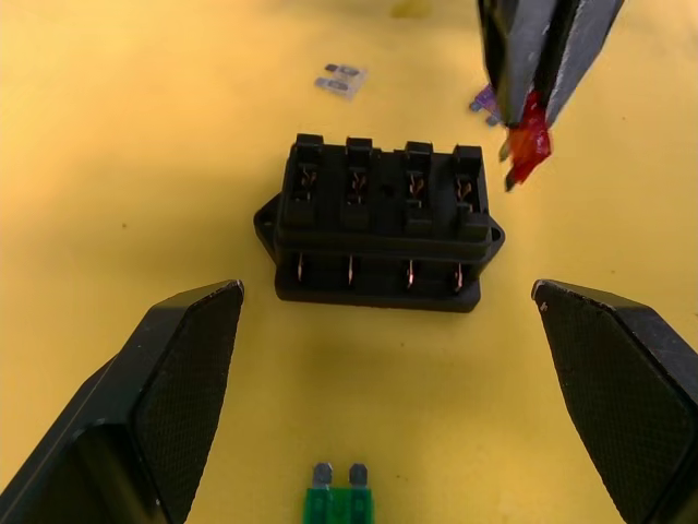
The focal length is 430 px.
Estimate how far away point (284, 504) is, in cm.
10.6
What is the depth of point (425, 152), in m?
0.13
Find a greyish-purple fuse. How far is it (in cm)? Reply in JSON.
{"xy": [343, 79], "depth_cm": 18.5}
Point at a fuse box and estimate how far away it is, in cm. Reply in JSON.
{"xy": [378, 223], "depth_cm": 12.4}
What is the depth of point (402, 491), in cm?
11.0
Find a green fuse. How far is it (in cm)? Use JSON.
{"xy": [336, 502], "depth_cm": 10.5}
